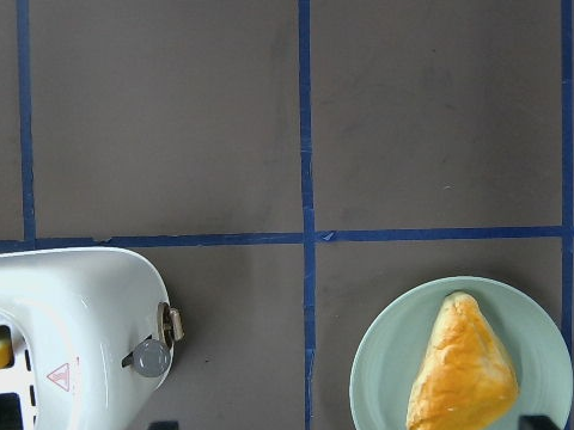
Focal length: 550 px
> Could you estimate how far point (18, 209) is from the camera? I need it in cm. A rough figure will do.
49 centimeters.
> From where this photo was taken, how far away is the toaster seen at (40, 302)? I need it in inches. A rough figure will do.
13 inches.
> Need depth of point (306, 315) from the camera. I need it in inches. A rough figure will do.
20 inches.
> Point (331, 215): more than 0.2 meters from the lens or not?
Yes.
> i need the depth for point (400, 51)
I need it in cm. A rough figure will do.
49 centimeters.
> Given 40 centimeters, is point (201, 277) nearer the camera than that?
No.
